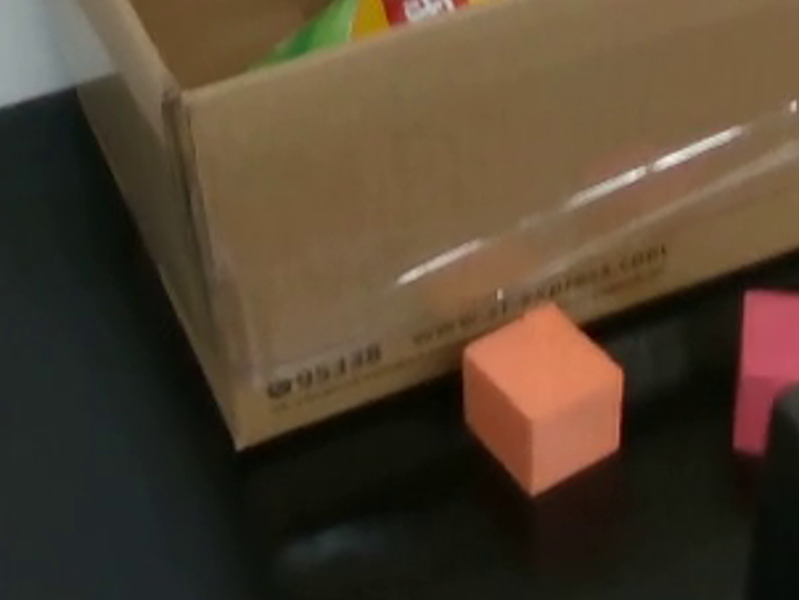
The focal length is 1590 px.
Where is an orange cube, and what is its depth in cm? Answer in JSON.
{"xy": [543, 392], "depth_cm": 49.6}
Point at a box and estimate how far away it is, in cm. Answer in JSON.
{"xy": [596, 141], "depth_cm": 49.8}
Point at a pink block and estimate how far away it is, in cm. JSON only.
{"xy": [797, 337], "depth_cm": 51.8}
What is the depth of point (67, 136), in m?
0.677
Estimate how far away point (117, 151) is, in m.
0.600
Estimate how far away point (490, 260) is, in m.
0.513
